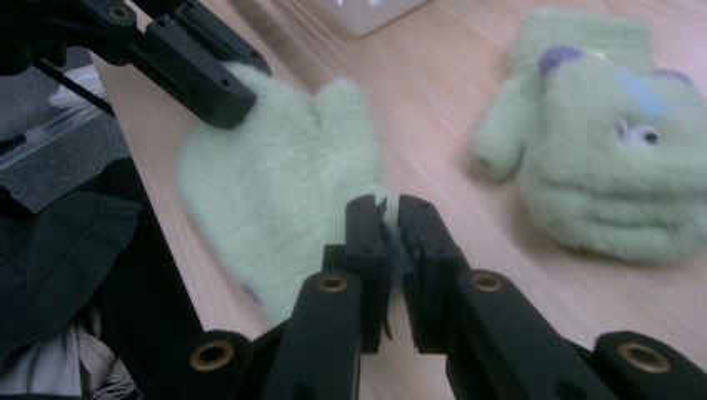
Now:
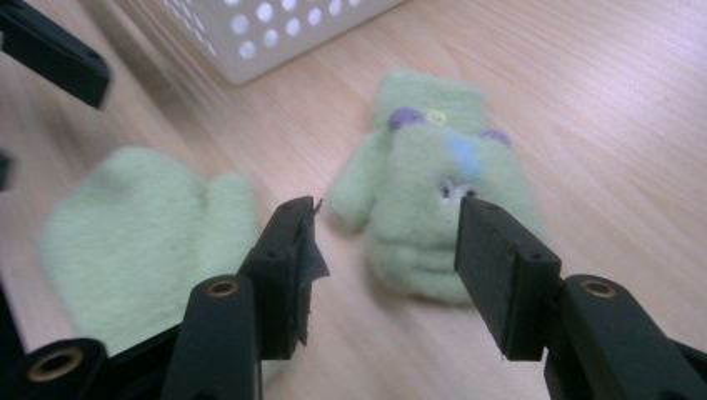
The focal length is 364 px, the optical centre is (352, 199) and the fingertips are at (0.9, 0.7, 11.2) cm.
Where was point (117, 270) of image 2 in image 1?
[247, 195]
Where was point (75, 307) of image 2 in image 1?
[218, 235]
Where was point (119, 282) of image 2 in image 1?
[251, 208]
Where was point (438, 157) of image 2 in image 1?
[613, 94]
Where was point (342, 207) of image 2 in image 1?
[490, 152]
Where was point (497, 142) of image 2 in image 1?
[676, 81]
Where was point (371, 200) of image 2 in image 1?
[520, 147]
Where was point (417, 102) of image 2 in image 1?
[571, 41]
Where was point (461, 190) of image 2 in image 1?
[637, 133]
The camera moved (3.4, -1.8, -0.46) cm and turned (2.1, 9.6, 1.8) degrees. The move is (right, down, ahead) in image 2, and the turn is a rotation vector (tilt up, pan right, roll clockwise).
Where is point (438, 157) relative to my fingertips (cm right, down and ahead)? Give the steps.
In image 1: (613, 94)
Lens distortion: small
With the camera's turn undone = (613, 94) rotated by (-2.1, -9.6, -1.8) degrees = (525, 111)
Shift in x = 525 - 438 = 87 px
Pixels from centre = 525 - 352 = 173 px
Depth = (focal length · move right - pixels from centre · move ahead) / shift = (364 · 3.4 - 173 · (-0.46)) / 87 = (1237.6 - (-79.58)) / 87 = 1317.18 / 87 = 15.1 cm
Right of the camera = (x - centre x) · depth / focal length = (438 - 352) · 15.1 / 364 = 3.6 cm
Down from the camera = (y - centre y) · depth / focal length = (157 - 199) · 15.1 / 364 = -1.7 cm
Offset = (right, down, depth) - fingertips = (3.6, -1.7, 15.1) - (0.9, 0.7, 11.2) = (2.7, -2.4, 3.9) cm
If I closed now, would that point be between the fingertips? no
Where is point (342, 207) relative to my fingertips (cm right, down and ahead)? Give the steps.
In image 1: (490, 152)
Lens distortion: small
With the camera's turn undone = (490, 152) rotated by (-2.1, -9.6, -1.8) degrees = (422, 164)
Shift in x = 422 - 342 = 80 px
Pixels from centre = 422 - 352 = 70 px
Depth = (focal length · move right - pixels from centre · move ahead) / shift = (364 · 3.4 - 70 · (-0.46)) / 80 = (1237.6 - (-32.2)) / 80 = 1269.8 / 80 = 15.9 cm
Right of the camera = (x - centre x) · depth / focal length = (342 - 352) · 15.9 / 364 = -0.4 cm
Down from the camera = (y - centre y) · depth / focal length = (207 - 199) · 15.9 / 364 = 0.3 cm
Offset = (right, down, depth) - fingertips = (-0.4, 0.3, 15.9) - (0.9, 0.7, 11.2) = (-1.3, -0.4, 4.7) cm
If I closed now, would that point be between the fingertips? no
